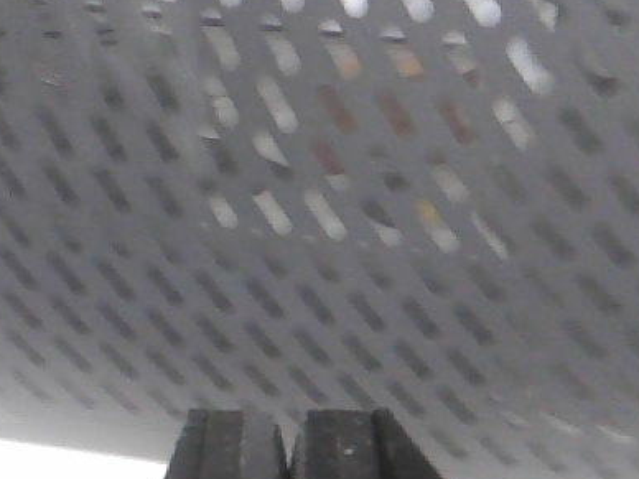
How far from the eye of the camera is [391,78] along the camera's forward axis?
0.656 feet

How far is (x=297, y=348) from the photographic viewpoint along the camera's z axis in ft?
0.769

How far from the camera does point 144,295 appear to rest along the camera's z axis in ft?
0.817

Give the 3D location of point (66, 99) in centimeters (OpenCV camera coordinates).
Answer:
(-6.6, -3.7, 21.4)

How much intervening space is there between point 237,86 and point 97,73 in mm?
40

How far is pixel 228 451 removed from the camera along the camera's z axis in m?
0.091

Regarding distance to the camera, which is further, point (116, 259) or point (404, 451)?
point (116, 259)

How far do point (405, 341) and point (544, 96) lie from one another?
0.251 ft

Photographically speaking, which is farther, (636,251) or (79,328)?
(79,328)

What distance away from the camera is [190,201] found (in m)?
0.222

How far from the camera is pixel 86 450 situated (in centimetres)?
26.9

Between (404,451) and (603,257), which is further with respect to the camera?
(603,257)

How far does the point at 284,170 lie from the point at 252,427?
0.121 m

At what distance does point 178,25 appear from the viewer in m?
0.196

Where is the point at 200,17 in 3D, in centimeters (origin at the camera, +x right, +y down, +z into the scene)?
(-2.8, -5.3, 19.5)

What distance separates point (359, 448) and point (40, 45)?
0.533 feet

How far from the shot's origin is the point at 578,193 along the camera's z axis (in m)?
0.205

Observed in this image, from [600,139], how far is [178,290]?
0.126m

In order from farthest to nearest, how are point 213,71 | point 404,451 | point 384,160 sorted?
point 384,160 → point 213,71 → point 404,451

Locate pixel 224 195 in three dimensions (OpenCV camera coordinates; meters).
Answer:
(-0.025, -0.012, 0.218)

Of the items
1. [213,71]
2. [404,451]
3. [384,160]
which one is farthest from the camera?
[384,160]

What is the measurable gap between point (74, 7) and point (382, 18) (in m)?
0.074

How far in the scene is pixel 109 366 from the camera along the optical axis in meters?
0.252
